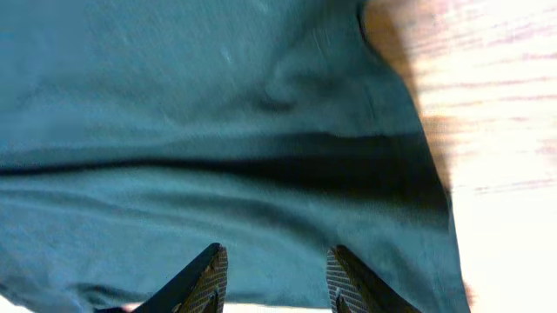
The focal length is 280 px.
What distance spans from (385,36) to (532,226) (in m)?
0.134

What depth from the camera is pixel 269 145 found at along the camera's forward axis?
17.5cm

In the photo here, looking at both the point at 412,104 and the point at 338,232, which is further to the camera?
the point at 338,232

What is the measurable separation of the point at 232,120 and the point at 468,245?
0.537ft

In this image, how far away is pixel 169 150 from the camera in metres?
0.196

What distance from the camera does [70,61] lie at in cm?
17.9

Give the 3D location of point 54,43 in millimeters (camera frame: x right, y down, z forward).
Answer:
(-139, -70, 175)

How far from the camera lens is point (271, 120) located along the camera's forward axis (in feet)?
0.543

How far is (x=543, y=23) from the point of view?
4.23 inches

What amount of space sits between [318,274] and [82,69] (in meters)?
0.214

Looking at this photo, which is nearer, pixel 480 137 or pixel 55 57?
pixel 480 137

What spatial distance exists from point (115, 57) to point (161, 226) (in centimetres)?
13.3

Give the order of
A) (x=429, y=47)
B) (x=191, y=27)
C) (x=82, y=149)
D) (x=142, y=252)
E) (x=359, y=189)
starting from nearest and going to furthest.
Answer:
(x=429, y=47)
(x=191, y=27)
(x=359, y=189)
(x=82, y=149)
(x=142, y=252)

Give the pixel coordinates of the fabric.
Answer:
(218, 103)

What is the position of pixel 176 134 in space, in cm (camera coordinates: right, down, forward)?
(-6.6, -1.4, 18.8)

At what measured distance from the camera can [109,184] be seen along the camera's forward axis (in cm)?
22.1

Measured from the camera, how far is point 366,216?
0.175 metres

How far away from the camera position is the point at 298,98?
0.504ft
